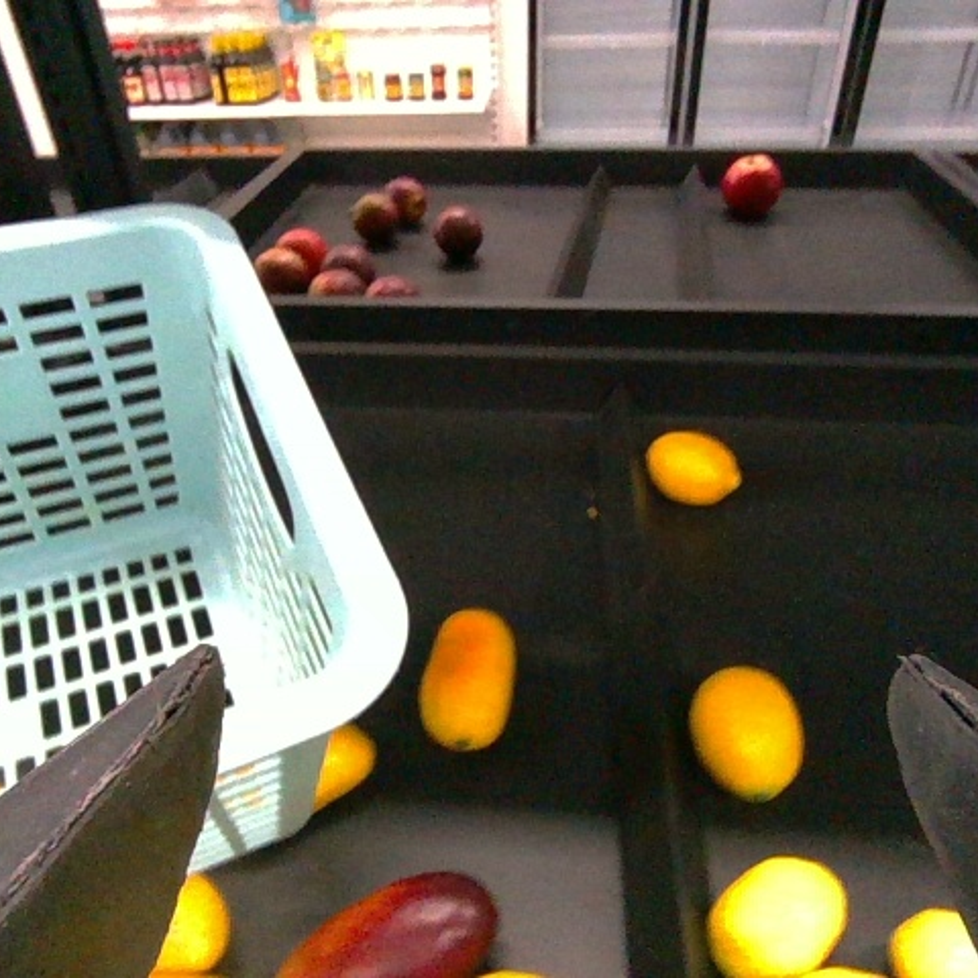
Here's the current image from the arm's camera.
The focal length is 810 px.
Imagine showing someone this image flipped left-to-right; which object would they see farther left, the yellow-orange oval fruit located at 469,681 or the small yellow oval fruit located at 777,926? The small yellow oval fruit.
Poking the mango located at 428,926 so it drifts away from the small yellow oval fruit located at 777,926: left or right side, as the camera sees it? Right.
